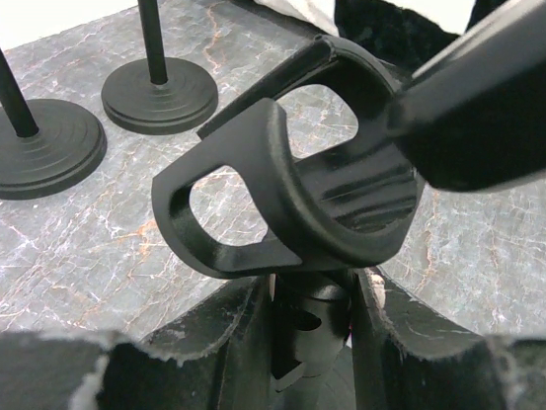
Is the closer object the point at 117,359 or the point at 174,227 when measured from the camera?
the point at 117,359

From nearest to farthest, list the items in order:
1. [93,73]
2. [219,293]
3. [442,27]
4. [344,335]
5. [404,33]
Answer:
[219,293], [344,335], [442,27], [404,33], [93,73]

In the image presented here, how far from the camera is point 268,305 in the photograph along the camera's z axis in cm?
10.9

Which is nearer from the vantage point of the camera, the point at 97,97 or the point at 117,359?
the point at 117,359

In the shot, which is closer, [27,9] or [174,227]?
[174,227]

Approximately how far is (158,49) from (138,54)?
0.358 feet

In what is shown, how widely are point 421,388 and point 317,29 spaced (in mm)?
579

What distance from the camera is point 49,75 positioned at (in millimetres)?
464

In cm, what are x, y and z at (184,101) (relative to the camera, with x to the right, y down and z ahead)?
(-8.5, -10.1, 42.5)

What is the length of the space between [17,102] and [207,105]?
6.19 inches

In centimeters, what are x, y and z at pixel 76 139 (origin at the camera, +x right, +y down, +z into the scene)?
(-16.7, -5.6, 38.4)

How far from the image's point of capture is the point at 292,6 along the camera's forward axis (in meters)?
0.506

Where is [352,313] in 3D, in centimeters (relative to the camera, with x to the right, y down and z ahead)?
(2.2, 2.9, 11.5)

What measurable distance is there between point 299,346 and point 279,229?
5.6 cm

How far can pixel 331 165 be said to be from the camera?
12.6cm

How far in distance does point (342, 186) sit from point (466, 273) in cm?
25.8

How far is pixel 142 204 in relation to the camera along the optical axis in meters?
0.363

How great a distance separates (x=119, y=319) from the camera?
299mm

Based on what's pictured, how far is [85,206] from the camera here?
1.175 ft

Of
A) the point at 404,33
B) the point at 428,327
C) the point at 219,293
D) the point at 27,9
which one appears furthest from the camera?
the point at 27,9

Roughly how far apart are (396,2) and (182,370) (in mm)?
456

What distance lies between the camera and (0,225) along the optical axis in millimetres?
343

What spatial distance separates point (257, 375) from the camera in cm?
8.5
